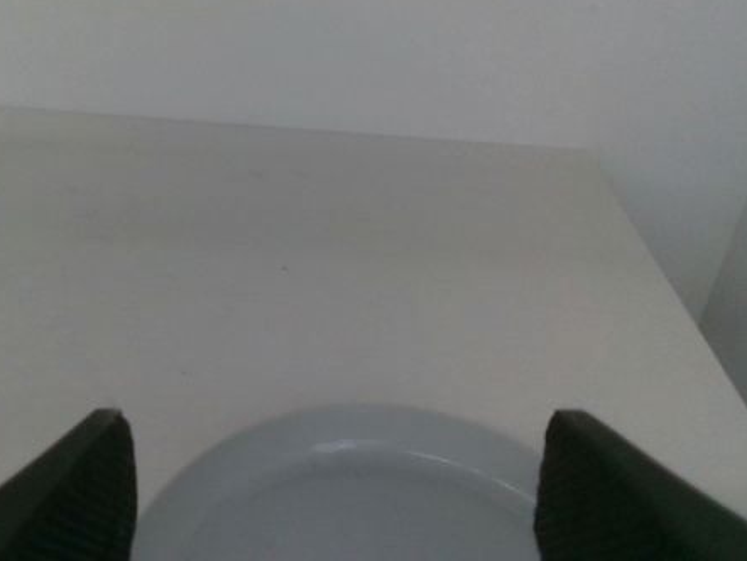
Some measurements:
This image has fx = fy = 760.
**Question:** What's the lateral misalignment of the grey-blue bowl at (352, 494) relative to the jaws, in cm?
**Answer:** Right 1.4 cm

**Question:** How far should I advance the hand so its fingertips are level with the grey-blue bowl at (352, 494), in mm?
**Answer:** Roughly 149 mm

